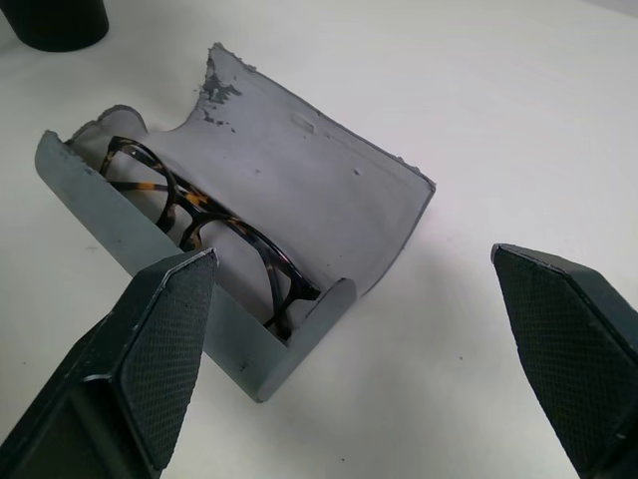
**I'm trying to tell which is farther from the camera, the surface at <185, 255> or the surface at <589, 306>.**
The surface at <185, 255>

**Please tell me the depth of the surface at <55, 175> as seen from the camera.**
Around 18.0 cm

**The surface at <109, 233> or the surface at <127, 311>: which one is farther away from the camera?**
The surface at <109, 233>

**If you measured straight from the surface at <347, 360> to the surface at <127, 311> with a ruler, what would you get?**
Around 11.5 cm

**What's the 3D distance the surface at <185, 255> to the surface at <55, 175>?**
Around 13.2 cm

**Range to the surface at <547, 337>?**
Around 7.7 cm

**The surface at <347, 360> is how far from the camera?**
Around 16.3 cm

